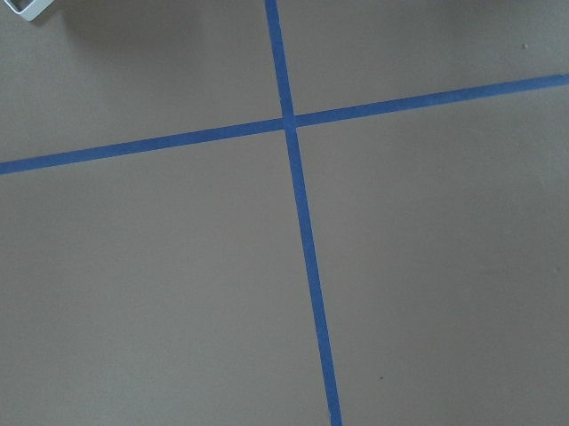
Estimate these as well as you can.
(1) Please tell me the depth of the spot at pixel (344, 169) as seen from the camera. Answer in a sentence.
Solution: The spot at pixel (344, 169) appears at a camera distance of 35 centimeters.
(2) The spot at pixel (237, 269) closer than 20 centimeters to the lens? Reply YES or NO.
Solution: NO.
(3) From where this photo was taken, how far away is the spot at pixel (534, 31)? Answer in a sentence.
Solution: The picture puts the spot at pixel (534, 31) at a depth of 34 centimeters.
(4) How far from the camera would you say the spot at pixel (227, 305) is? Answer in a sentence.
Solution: From where the picture was taken, the spot at pixel (227, 305) is about 35 centimeters away.
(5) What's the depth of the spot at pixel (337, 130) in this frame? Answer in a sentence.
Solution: The spot at pixel (337, 130) sits 35 centimeters from the camera.
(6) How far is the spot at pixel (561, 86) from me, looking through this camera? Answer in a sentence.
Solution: From the viewpoint of this photo, the spot at pixel (561, 86) is 34 centimeters away.
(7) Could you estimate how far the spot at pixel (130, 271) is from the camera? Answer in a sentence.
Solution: The distance between the lens and the spot at pixel (130, 271) is 35 centimeters.
